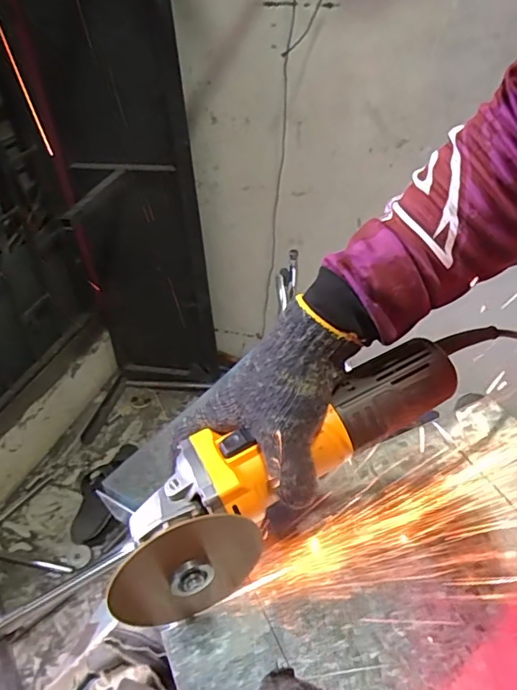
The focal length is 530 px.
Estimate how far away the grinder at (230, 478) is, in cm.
39.9
